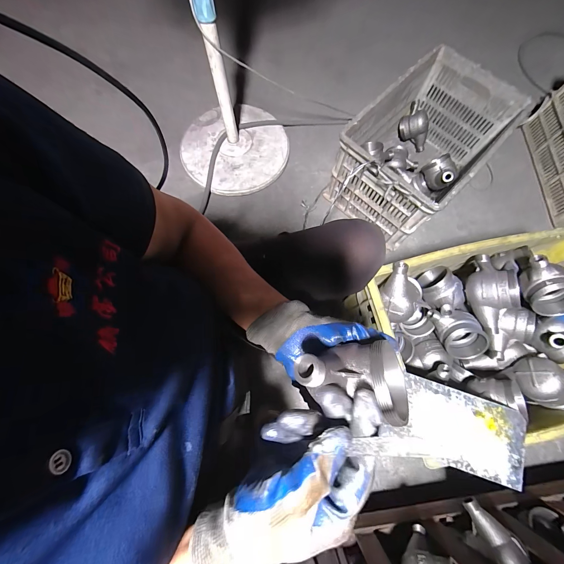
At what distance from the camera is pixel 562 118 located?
0.836m

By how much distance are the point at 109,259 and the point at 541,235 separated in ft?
2.454

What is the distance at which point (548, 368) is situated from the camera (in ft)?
1.623

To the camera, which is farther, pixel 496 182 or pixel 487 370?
pixel 496 182

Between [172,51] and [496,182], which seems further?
[172,51]

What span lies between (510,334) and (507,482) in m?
0.270

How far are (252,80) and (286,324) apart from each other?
1.006 meters

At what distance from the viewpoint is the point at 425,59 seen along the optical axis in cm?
72.0

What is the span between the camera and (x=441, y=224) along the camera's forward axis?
893 mm

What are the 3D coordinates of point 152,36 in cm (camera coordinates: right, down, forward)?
(-54.4, -102.9, 110.0)

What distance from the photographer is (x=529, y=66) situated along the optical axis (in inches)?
44.53

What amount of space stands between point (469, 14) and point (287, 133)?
1.327m

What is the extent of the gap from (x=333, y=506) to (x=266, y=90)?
116.5 centimetres

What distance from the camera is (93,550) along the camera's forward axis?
154 mm

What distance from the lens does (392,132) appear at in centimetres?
95.8

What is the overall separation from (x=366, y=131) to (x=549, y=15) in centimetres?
153.2

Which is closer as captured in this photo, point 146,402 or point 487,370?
point 146,402

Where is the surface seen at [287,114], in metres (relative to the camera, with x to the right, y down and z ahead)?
(0.021, -0.637, 0.998)

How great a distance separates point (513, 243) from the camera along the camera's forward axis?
0.543 meters

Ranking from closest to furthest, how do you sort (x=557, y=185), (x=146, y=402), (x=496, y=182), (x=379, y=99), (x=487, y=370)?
(x=146, y=402), (x=487, y=370), (x=379, y=99), (x=557, y=185), (x=496, y=182)

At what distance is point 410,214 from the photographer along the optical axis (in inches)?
27.46

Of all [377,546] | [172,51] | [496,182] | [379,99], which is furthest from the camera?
[172,51]

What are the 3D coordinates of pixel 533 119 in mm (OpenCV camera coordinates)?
(889, -575, 928)
